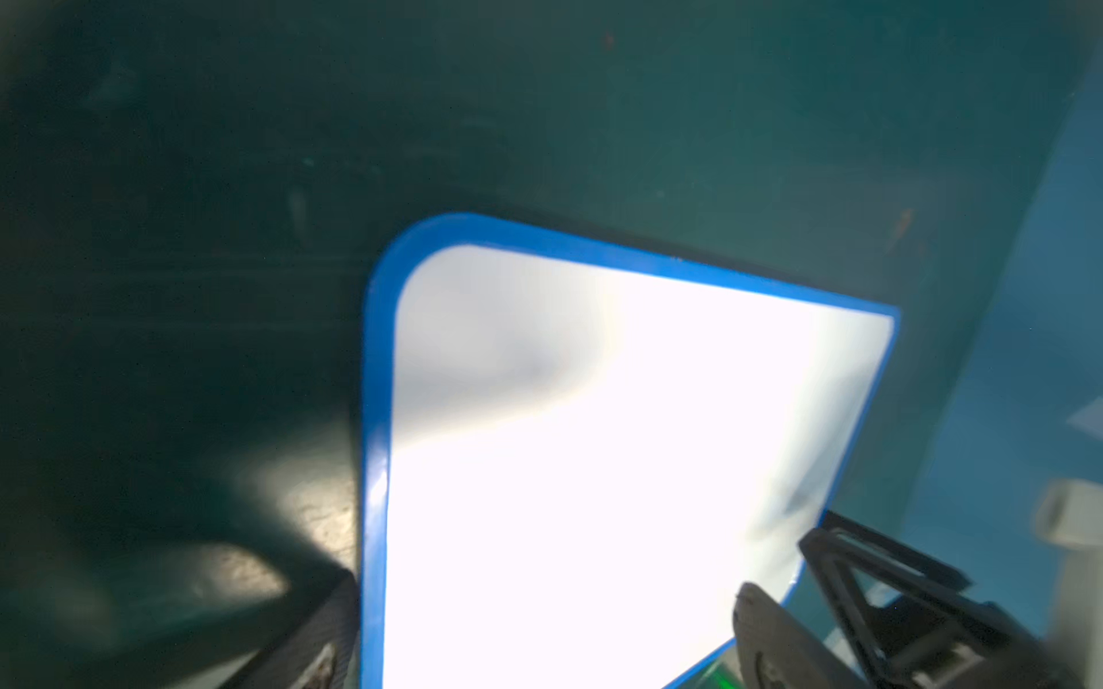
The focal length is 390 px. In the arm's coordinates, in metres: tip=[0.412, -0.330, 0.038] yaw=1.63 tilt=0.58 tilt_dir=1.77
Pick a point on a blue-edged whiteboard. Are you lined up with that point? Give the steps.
Blue-edged whiteboard: pixel (614, 403)
Spot straight below the gripper: (503, 518)
Offset right in the picture ≈ 0.040 m
Offset up in the picture ≈ 0.024 m
Picture right, in the arm's axes = (cos(yaw), sin(yaw)) = (cos(1.63), sin(1.63)) = (-0.059, 0.998)
Picture up, in the arm's axes = (-sin(yaw), cos(yaw)) = (-0.998, -0.059)
Move = offset right × picture right + offset up × picture up = 0.040 × (-0.059, 0.998) + 0.024 × (-0.998, -0.059) = (-0.026, 0.039) m
Goal = tip + move = (0.412, -0.330) + (-0.026, 0.039) = (0.386, -0.291) m
Distance to move = √((-0.026)² + 0.039²) = 0.047 m
Lined up (within 0.02 m)? 0.047 ≥ 0.02, so no
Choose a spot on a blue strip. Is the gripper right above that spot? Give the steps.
Blue strip: pixel (438, 233)
Spot straight below the gripper: (503, 518)
Offset right in the picture ≈ -0.011 m
Offset up in the picture ≈ 0.076 m
Picture right, in the arm's axes = (cos(yaw), sin(yaw)) = (cos(1.63), sin(1.63)) = (-0.059, 0.998)
Picture up, in the arm's axes = (-sin(yaw), cos(yaw)) = (-0.998, -0.059)
Move = offset right × picture right + offset up × picture up = -0.011 × (-0.059, 0.998) + 0.076 × (-0.998, -0.059) = (-0.075, -0.015) m
Goal = tip + move = (0.412, -0.330) + (-0.075, -0.015) = (0.337, -0.345) m
Distance to move = √((-0.075)² + (-0.015)²) = 0.076 m
Lined up (within 0.02 m)? 0.076 ≥ 0.02, so no
